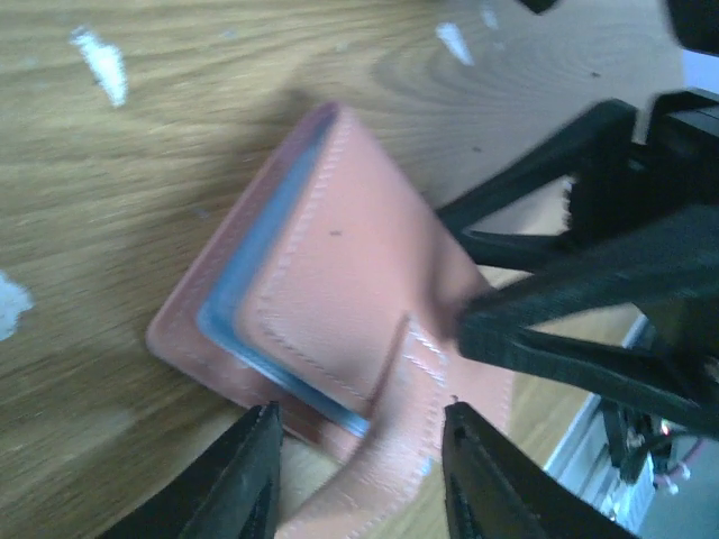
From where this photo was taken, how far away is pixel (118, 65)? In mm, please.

The depth is 95 mm.

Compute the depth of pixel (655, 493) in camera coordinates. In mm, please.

I'd estimate 346 mm.

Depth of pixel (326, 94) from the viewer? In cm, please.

Its depth is about 13.3 cm.

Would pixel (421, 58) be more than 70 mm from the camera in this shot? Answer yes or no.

yes

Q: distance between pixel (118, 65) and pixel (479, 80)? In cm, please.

I get 14.7 cm.

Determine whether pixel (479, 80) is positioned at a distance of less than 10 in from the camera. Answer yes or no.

yes

